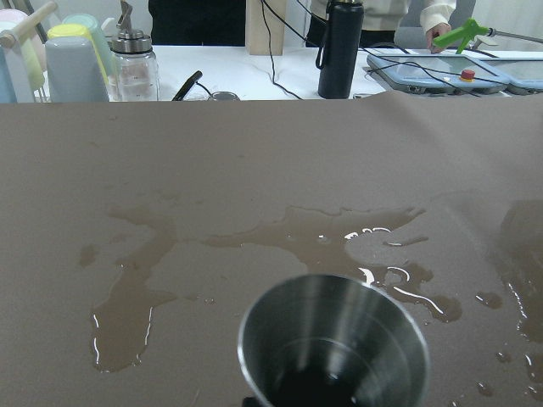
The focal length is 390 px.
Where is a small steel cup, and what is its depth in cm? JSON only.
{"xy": [325, 339], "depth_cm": 14.6}
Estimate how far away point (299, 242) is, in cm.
30.5
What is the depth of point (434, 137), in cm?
48.0
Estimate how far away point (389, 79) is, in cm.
93.7
